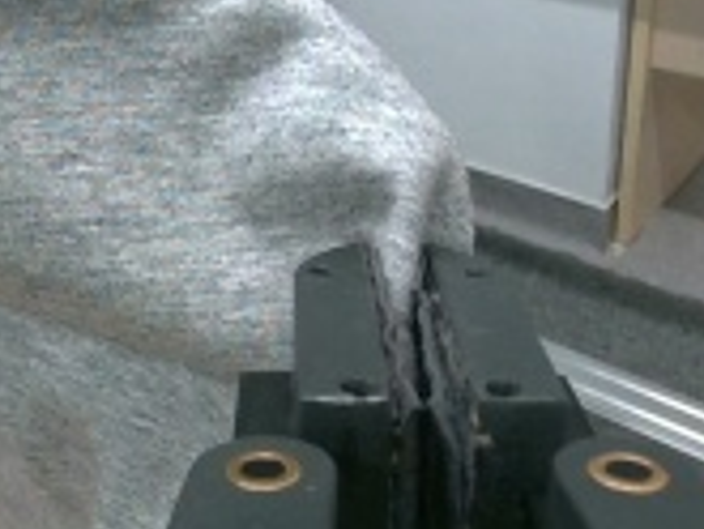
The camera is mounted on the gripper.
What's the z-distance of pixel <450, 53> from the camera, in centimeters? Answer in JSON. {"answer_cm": 154.5}
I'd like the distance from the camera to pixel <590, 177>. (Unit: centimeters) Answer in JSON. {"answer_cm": 150.9}
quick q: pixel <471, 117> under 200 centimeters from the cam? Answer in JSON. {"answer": true}
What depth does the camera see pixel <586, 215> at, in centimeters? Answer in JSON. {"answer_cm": 155.1}
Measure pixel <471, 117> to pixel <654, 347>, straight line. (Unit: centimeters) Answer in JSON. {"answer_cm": 49.9}
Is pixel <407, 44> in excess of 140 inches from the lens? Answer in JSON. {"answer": false}
